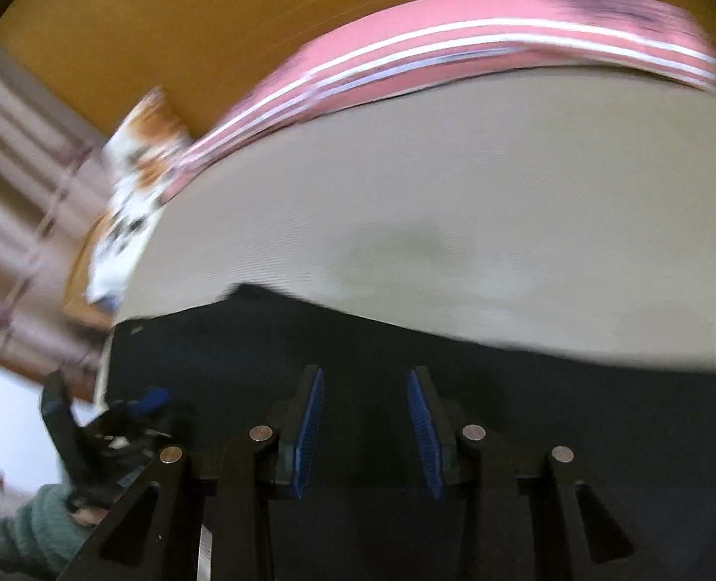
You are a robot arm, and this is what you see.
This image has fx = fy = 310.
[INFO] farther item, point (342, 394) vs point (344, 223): Point (344, 223).
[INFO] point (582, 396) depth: 0.124 m.
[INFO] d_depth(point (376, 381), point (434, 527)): 0.060 m.
